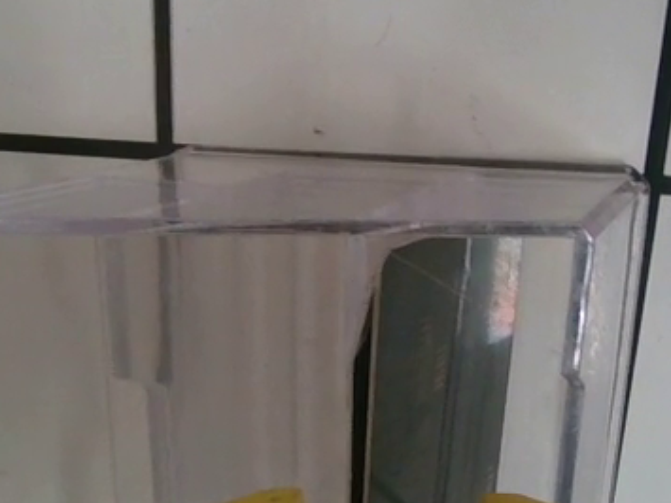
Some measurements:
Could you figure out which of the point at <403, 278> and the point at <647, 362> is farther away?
point at <647, 362>
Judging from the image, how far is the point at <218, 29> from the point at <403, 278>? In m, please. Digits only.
0.074
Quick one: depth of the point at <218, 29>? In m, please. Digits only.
0.152
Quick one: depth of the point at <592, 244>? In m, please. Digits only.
0.148
